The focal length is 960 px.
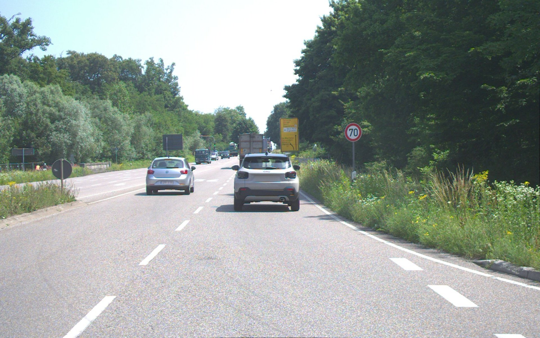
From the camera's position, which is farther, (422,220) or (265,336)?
(422,220)

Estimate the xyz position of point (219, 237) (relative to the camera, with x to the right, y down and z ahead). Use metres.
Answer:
(-0.91, 1.33, 18.06)

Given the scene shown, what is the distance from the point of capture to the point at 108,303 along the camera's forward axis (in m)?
9.93

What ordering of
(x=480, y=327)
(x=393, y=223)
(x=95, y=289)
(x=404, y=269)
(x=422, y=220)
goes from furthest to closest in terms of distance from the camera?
(x=393, y=223)
(x=422, y=220)
(x=404, y=269)
(x=95, y=289)
(x=480, y=327)

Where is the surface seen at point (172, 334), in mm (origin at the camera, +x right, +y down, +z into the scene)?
(-823, 1445, 8297)

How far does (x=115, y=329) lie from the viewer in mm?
8593

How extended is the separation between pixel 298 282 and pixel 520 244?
301 cm

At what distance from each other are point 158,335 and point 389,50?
27345mm

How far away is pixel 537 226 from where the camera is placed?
13.9 metres

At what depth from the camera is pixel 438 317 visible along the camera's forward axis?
31.0 feet

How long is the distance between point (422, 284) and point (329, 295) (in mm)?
1596

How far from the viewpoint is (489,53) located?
91.2 ft

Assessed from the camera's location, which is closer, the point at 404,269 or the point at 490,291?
the point at 490,291

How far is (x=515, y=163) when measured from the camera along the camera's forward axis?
37343 mm

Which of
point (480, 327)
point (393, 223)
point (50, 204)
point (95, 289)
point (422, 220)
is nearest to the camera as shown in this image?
point (480, 327)

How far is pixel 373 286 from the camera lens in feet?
37.9

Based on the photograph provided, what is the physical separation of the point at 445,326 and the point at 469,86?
2238 centimetres

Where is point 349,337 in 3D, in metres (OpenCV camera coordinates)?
(0.70, 1.47, 8.32)

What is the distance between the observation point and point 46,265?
43.4 feet

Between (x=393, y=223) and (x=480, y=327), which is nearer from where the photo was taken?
(x=480, y=327)

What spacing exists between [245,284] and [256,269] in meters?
1.45

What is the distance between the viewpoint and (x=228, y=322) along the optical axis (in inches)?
353

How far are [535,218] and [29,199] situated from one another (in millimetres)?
12433
